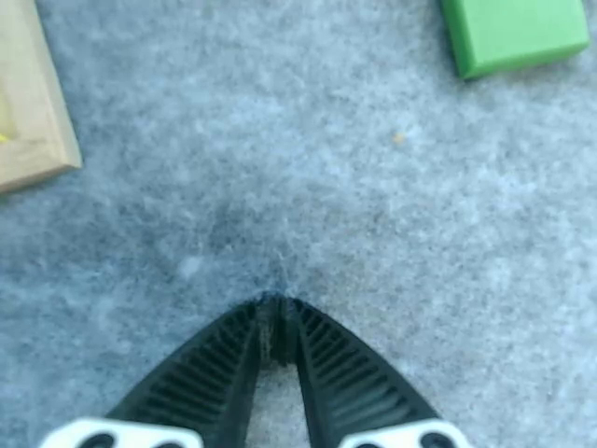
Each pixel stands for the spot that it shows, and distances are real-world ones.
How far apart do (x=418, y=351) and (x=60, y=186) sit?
0.376 feet

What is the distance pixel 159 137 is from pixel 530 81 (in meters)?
0.11

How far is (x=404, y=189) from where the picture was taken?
127 mm

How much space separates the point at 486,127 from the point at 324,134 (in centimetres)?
5.0

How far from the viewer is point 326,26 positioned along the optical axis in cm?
12.4

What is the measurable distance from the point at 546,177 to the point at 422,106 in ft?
0.15

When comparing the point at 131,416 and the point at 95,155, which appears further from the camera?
the point at 95,155

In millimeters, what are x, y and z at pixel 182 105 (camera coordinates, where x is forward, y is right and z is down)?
(120, -36, -34)

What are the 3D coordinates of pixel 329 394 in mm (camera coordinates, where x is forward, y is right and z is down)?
(87, 4, 35)

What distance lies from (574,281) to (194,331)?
4.66 inches

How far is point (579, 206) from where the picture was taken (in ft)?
0.44

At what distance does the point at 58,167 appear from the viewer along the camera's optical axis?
11.3 centimetres

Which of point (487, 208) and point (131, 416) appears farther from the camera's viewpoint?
point (487, 208)

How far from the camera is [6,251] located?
11.6cm

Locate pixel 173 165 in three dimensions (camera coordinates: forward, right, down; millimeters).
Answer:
(120, -39, -17)

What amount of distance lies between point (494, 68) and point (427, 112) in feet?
0.07

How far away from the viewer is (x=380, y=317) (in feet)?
0.42

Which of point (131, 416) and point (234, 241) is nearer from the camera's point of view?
point (131, 416)

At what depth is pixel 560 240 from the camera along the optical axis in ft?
0.43

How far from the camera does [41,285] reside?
0.385 ft

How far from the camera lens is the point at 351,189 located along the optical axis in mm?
126
